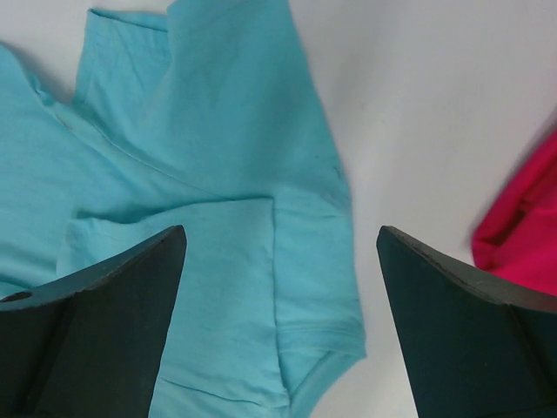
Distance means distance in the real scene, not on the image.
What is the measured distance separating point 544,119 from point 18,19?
37.6cm

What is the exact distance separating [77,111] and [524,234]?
1.056ft

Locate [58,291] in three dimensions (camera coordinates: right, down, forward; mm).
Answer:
(-52, 18, 78)

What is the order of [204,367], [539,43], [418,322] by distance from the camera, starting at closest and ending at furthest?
[418,322] → [539,43] → [204,367]

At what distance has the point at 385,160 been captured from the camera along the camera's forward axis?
24.8cm

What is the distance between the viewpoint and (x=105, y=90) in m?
0.241

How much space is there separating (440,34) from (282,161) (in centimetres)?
13.8

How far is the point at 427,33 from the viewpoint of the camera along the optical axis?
228 mm

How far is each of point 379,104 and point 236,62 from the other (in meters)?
0.104

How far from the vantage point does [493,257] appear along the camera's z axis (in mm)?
238

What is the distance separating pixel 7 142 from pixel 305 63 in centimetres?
22.8

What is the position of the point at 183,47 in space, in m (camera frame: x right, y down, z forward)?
(-0.068, -0.113, 0.233)

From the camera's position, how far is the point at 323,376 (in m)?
0.293

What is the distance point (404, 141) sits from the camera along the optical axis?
24.5 centimetres

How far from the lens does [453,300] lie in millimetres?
86

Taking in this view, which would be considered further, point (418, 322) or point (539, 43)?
point (539, 43)

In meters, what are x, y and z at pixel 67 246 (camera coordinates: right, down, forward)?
(-0.172, 0.028, 0.270)

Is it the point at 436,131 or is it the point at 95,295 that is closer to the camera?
the point at 95,295

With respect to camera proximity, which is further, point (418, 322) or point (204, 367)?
point (204, 367)

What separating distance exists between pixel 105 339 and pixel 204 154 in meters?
0.180

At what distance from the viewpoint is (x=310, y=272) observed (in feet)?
0.885

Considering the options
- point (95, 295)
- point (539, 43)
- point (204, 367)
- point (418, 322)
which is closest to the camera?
point (95, 295)

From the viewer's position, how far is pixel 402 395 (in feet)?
0.975
